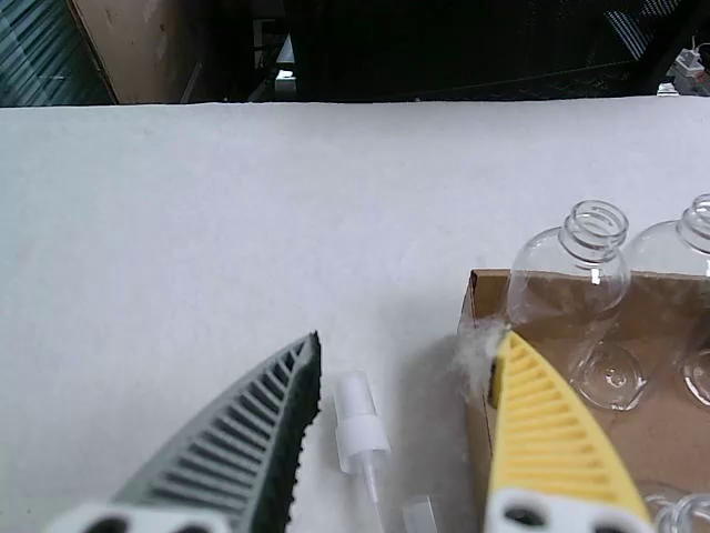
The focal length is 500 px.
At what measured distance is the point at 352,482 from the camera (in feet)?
0.700

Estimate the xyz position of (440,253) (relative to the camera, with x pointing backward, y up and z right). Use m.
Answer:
(-0.288, 0.005, 0.055)

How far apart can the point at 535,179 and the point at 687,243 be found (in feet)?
0.558

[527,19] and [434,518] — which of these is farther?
[527,19]

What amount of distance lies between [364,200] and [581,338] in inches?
6.35

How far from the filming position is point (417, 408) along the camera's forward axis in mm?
234

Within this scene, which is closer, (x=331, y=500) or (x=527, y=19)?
(x=331, y=500)

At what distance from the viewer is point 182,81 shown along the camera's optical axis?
0.906m

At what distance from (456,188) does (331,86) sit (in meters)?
0.299

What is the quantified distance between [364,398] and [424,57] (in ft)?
1.411

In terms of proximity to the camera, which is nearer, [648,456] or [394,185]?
[648,456]

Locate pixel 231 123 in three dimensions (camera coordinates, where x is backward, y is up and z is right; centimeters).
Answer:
(-35.2, 9.6, -7.9)

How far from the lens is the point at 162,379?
0.241 metres

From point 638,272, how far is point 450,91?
449 millimetres

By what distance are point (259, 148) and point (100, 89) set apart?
56.3 centimetres

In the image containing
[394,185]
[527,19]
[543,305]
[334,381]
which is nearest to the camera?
[543,305]

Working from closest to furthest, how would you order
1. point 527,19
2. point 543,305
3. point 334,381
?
1. point 543,305
2. point 334,381
3. point 527,19

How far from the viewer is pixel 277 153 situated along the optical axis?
335 millimetres

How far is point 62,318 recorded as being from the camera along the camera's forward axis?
0.259 meters

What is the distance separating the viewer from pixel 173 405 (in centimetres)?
23.3

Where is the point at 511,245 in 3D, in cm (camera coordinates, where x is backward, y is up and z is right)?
(-29.2, 0.9, 9.7)

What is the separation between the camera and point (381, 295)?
27.0cm

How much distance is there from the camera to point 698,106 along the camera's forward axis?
0.372 metres
